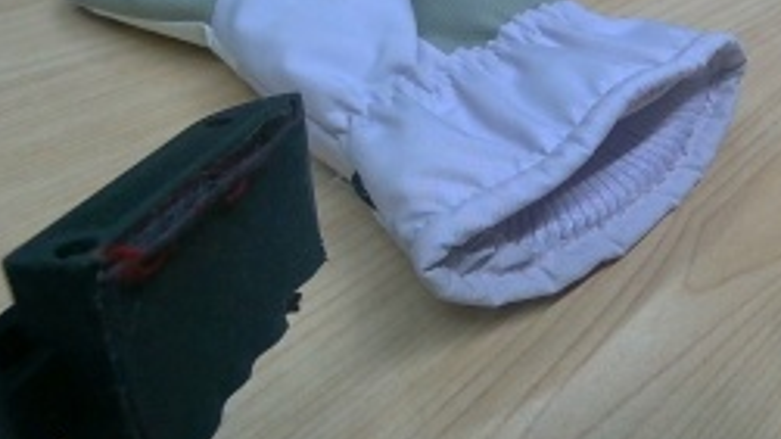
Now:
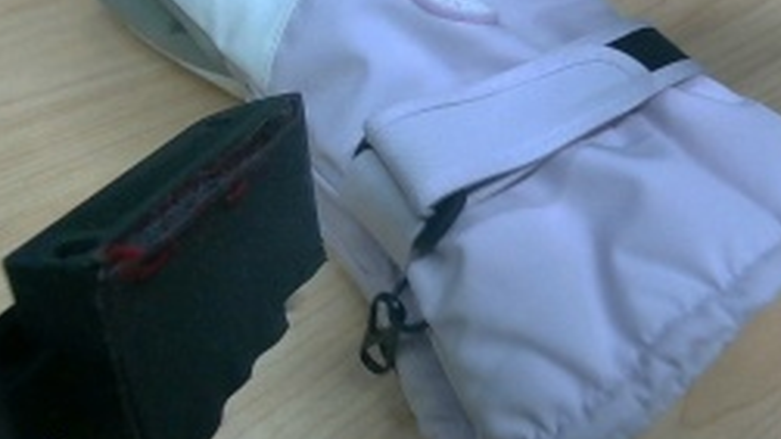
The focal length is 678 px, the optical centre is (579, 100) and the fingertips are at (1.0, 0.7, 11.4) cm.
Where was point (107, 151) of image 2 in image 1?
[77, 107]
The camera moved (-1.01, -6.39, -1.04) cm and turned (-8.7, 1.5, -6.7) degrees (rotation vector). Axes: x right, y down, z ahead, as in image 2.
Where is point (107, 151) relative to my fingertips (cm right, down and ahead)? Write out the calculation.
In image 1: (77, 107)
Lens distortion: small
Corrected for the turn = (77, 107) rotated by (8.7, -1.5, 6.7) degrees = (49, -60)
Shift in y = -60 - 151 = -211 px
Pixels from centre = -60 - 100 = -160 px
Depth = (focal length * move down - pixels from centre * move ahead) / shift = (678 * (-6.39) - (-160) * (-1.04)) / (-211) = (-4332.42 - 166.4) / (-211) = -4498.82 / (-211) = 21.3 cm
Right of the camera: about -15.0 cm
Down from the camera: about 1.6 cm
Offset = (right, down, depth) - fingertips = (-15.0, 1.6, 21.3) - (1.0, 0.7, 11.4) = (-16.0, 0.9, 9.9) cm
Would the fingertips close on that exact spot? no
